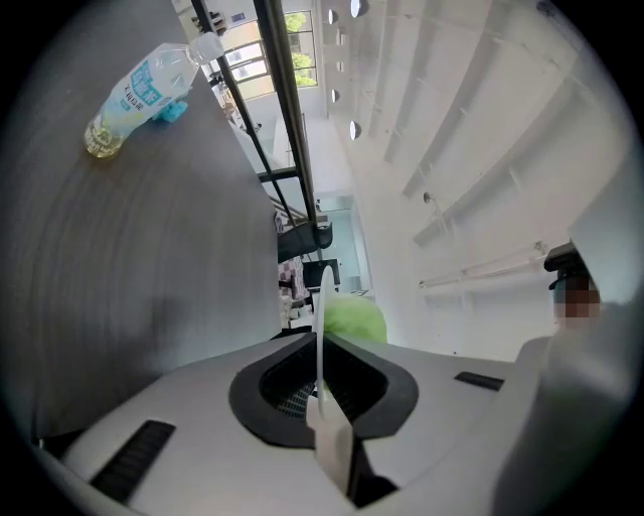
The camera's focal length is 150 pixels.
<question>Could you figure out which of the point at (451, 209) and the plate at pixel (320, 324) is farther away? Tell me briefly.</question>
<answer>The point at (451, 209) is deeper.</answer>
<question>Is the point at (441, 155) nearer than 1 m to the camera or not?</question>
<answer>No</answer>
<question>From where this photo was taken, how far away is the point at (419, 222) (metres)? Tell me briefly.</question>
<answer>2.89 m.</answer>
<question>How far does the point at (451, 209) sit from the point at (425, 326) (metres)? Tell me briefly.</question>
<answer>Just about 2.57 m.</answer>
<question>Find the depth of the point at (425, 326). Use metres. Tell me briefly.</question>
<answer>Approximately 2.93 m.</answer>
<question>Looking at this photo, what's the depth of the point at (422, 204) (metres)? Tell me briefly.</question>
<answer>Approximately 2.68 m.</answer>
<question>What's the z-distance of the point at (272, 353) from the camera (metres)? Tell me briefly.</question>
<answer>It's about 0.08 m away.</answer>
